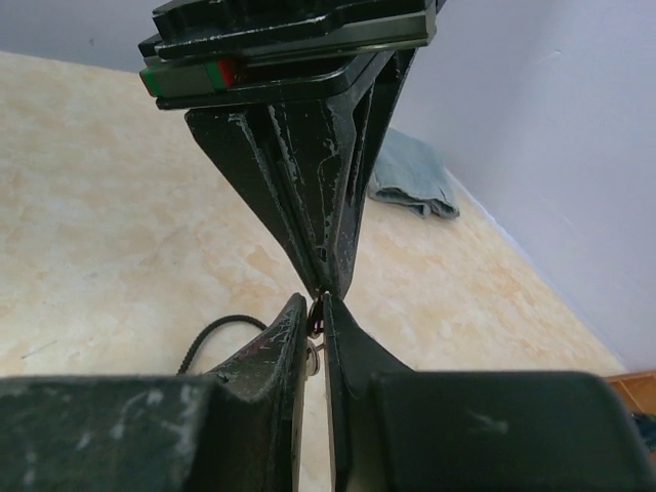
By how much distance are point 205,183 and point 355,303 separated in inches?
7.87

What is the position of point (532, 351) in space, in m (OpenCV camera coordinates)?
(0.249, 0.124, 0.485)

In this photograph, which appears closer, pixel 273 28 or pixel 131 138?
pixel 273 28

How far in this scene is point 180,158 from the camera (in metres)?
0.43

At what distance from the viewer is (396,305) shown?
42.7 centimetres

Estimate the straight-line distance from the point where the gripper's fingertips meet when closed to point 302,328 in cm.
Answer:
3.0

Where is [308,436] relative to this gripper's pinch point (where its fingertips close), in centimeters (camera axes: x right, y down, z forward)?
(-1.0, 11.3, 13.5)

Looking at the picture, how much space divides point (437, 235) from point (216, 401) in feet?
1.85

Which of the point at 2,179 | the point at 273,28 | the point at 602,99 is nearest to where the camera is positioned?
the point at 273,28

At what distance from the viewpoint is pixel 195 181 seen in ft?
1.37

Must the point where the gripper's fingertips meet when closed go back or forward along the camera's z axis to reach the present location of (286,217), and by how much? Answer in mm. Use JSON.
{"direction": "back", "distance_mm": 20}

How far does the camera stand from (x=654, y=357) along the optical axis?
0.54m

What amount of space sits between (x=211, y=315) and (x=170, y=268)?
5.4cm

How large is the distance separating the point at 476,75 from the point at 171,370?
0.67m

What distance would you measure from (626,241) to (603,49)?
0.876ft

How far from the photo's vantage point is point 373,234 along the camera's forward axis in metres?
0.50

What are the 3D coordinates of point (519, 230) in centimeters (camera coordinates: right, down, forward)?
(31.8, -3.2, 66.5)

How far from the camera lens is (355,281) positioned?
1.390 ft

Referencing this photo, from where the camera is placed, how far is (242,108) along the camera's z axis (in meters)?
0.11

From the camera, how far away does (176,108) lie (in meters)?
0.11

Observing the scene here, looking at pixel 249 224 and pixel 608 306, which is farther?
pixel 608 306

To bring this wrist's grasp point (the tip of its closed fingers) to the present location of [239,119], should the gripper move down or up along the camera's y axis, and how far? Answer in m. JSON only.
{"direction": "up", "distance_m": 0.055}

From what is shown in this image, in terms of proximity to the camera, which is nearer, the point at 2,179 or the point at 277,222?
the point at 277,222

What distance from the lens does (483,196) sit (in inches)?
27.85

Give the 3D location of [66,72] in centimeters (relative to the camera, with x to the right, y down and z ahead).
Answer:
(-29.5, -20.0, 44.7)

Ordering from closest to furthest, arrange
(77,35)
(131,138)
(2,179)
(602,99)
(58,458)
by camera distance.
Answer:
(58,458) → (2,179) → (131,138) → (77,35) → (602,99)

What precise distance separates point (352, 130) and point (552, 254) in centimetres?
63.6
